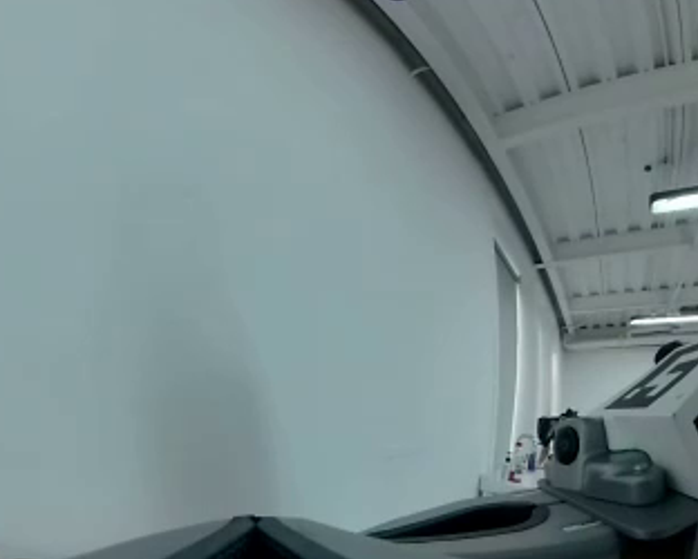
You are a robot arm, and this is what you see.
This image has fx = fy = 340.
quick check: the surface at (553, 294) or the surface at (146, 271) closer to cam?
The surface at (146, 271).
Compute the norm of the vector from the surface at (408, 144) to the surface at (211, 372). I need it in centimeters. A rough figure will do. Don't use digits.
One hundred eighteen centimetres.
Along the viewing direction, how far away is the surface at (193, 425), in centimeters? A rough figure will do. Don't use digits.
Forty-five centimetres.
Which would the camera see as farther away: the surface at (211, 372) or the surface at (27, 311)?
The surface at (211, 372).
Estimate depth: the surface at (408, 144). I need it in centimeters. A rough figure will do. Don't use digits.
One hundred thirty-five centimetres.
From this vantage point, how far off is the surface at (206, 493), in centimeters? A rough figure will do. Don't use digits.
Forty-four centimetres.
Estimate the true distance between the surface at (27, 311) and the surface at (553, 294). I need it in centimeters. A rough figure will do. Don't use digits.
Four hundred ninety centimetres.
